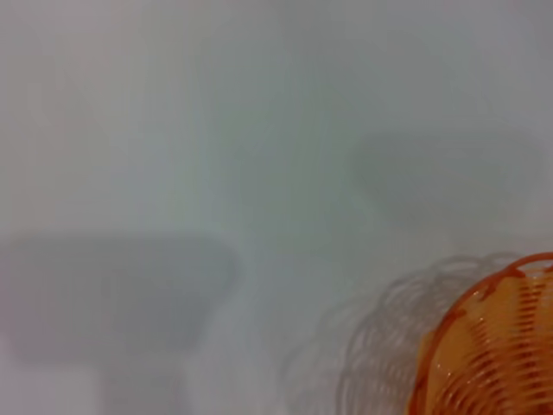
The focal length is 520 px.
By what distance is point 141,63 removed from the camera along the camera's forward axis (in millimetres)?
297

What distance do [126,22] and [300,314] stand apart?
0.191 m

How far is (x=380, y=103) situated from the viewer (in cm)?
31.2

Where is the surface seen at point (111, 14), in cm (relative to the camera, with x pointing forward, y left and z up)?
(30.6, 9.2, 11.3)

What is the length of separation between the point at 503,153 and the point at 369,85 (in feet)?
0.292

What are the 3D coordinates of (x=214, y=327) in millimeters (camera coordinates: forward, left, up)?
(259, 28, -58)

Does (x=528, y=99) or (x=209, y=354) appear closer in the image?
(x=209, y=354)

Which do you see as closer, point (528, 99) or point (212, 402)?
point (212, 402)

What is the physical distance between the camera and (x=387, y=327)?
0.270 m

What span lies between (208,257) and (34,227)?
0.283 ft

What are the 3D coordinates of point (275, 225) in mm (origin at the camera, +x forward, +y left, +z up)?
(274, -2, -8)

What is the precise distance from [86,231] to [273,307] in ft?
0.331

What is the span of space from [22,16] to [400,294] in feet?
0.845

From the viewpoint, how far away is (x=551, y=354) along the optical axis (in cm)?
25.3

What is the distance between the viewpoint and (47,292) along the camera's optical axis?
0.830 ft

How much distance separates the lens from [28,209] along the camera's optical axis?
0.263 meters

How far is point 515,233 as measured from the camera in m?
0.299

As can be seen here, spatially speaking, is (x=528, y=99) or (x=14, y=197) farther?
(x=528, y=99)

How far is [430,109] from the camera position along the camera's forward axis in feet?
1.042

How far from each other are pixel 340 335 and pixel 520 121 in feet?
0.584

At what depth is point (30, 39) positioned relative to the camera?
294mm
